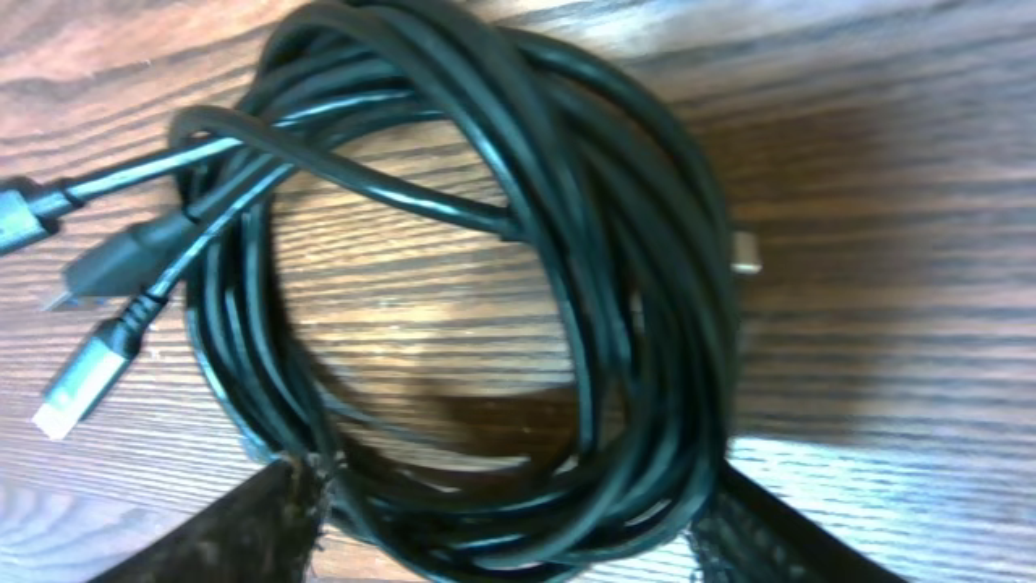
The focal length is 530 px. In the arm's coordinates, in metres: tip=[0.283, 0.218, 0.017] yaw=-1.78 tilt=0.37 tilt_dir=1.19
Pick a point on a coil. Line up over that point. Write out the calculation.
Coil: pixel (624, 243)
Going straight down, the gripper lands at: (557, 402)
Offset right in the picture: about 0.014 m
Offset up in the picture: about 0.044 m
Picture right, in the arm's axes = (cos(yaw), sin(yaw)) = (cos(-1.78), sin(-1.78)) = (-0.208, -0.978)
Picture up, in the arm's axes = (-sin(yaw), cos(yaw)) = (0.978, -0.208)
Move = offset right * picture right + offset up * picture up = 0.014 * (-0.208, -0.978) + 0.044 * (0.978, -0.208) = (0.040, -0.023) m
Goal = tip + move = (0.283, 0.218) + (0.040, -0.023) = (0.323, 0.195) m
Length of the move = sqrt(0.040^2 + (-0.023)^2) = 0.046 m
Already lined up (within 0.02 m)? 0.046 >= 0.02, so no
